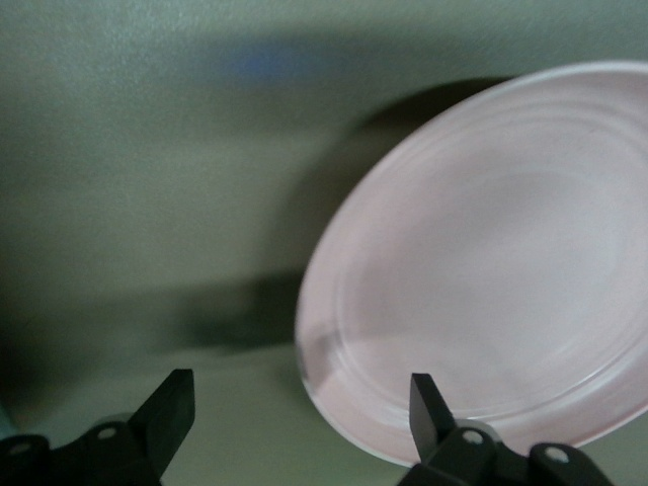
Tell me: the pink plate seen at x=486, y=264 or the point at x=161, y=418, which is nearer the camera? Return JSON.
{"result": "point at x=161, y=418"}
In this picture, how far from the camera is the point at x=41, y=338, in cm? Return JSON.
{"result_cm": 17.1}
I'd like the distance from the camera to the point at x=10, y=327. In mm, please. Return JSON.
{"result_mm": 167}
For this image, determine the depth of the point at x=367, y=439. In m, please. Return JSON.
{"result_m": 0.194}
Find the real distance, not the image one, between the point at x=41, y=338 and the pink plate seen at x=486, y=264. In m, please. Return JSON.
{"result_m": 0.199}
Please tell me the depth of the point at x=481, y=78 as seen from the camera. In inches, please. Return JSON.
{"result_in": 5.6}
